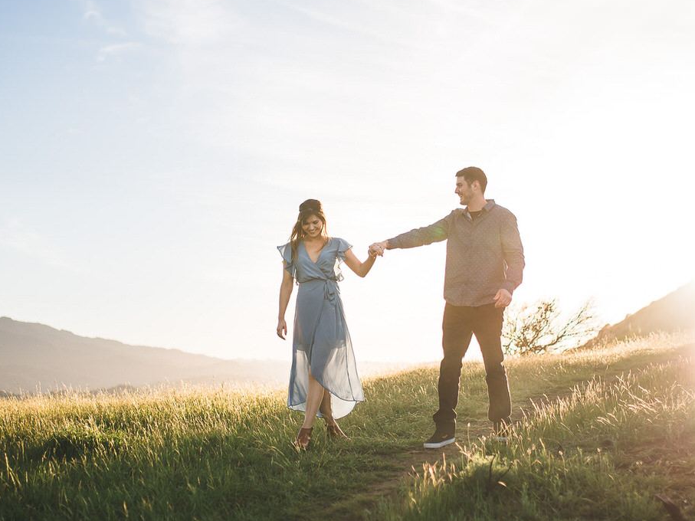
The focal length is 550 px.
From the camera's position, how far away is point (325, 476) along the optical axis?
5.79 m

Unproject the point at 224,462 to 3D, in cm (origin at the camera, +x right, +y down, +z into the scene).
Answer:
(-132, 217, 613)

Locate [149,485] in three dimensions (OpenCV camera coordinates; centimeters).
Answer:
(-187, 213, 543)

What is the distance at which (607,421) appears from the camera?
19.6 ft

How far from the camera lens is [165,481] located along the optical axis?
562cm

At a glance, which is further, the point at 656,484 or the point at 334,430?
the point at 334,430

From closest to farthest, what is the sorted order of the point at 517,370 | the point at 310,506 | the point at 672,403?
the point at 310,506
the point at 672,403
the point at 517,370

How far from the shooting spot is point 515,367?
13.4 metres

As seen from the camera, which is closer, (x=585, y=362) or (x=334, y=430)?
(x=334, y=430)

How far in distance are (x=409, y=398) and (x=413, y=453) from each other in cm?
297

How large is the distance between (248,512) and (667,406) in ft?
14.8

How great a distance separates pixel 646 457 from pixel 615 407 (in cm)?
136

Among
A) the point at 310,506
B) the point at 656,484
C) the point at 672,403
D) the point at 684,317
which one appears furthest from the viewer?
the point at 684,317

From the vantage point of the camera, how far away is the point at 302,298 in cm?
702

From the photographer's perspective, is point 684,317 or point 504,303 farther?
point 684,317

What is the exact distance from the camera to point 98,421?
28.6 ft

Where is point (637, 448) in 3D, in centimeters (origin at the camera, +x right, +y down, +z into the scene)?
(274, 177, 526)

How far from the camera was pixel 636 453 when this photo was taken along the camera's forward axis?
5.11 metres

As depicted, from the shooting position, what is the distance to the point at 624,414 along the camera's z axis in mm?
5945

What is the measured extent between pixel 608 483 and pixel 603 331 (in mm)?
29952

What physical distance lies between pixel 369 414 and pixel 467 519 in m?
4.43

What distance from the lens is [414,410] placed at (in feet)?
29.5

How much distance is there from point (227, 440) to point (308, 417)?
1018 mm
